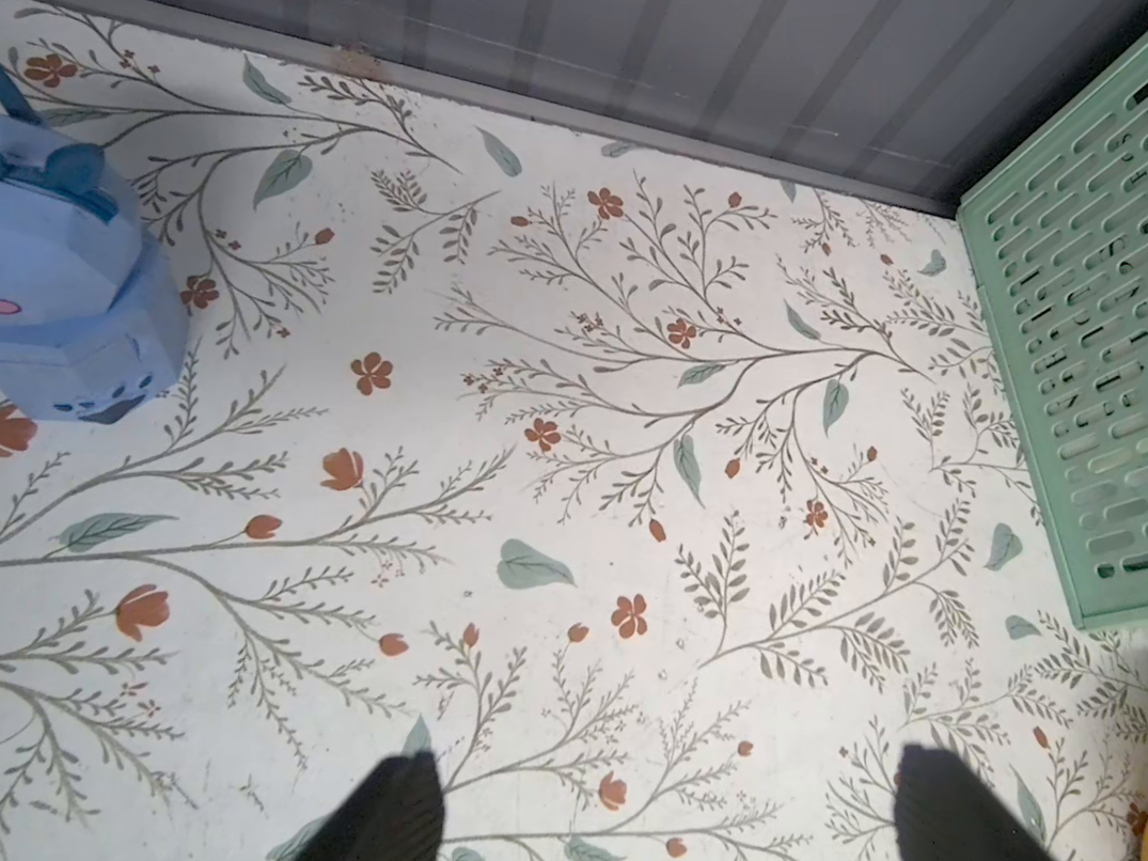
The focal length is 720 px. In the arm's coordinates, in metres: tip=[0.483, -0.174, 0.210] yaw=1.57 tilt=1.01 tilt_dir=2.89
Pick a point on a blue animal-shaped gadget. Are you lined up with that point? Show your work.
Blue animal-shaped gadget: at (22, 254)
Spot straight below the gripper: (459, 791)
Offset right in the image ~ -0.135 m
Offset up in the image ~ 0.112 m
Image right, in the arm's axes = (cos(yaw), sin(yaw)) = (cos(1.57), sin(1.57)) = (0.001, 1.000)
Image up, in the arm's axes = (-sin(yaw), cos(yaw)) = (-1.000, 0.001)
Move = offset right * image right + offset up * image up = -0.135 * (0.001, 1.000) + 0.112 * (-1.000, 0.001) = (-0.112, -0.135) m
New position = tip + move = (0.483, -0.174) + (-0.112, -0.135) = (0.371, -0.309) m
Length of the move = sqrt((-0.112)**2 + (-0.135)**2) = 0.175 m
Lined up (within 0.02 m)? 0.175 >= 0.02, so no
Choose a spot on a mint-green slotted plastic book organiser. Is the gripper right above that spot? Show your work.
Mint-green slotted plastic book organiser: at (1119, 223)
Spot straight below the gripper: (459, 791)
Offset right in the image ~ 0.289 m
Offset up in the image ~ 0.239 m
Image right, in the arm's axes = (cos(yaw), sin(yaw)) = (cos(1.57), sin(1.57)) = (0.001, 1.000)
Image up, in the arm's axes = (-sin(yaw), cos(yaw)) = (-1.000, 0.001)
Move = offset right * image right + offset up * image up = 0.289 * (0.001, 1.000) + 0.239 * (-1.000, 0.001) = (-0.239, 0.289) m
New position = tip + move = (0.483, -0.174) + (-0.239, 0.289) = (0.244, 0.115) m
Length of the move = sqrt((-0.239)**2 + 0.289**2) = 0.375 m
Lined up (within 0.02 m)? 0.375 >= 0.02, so no
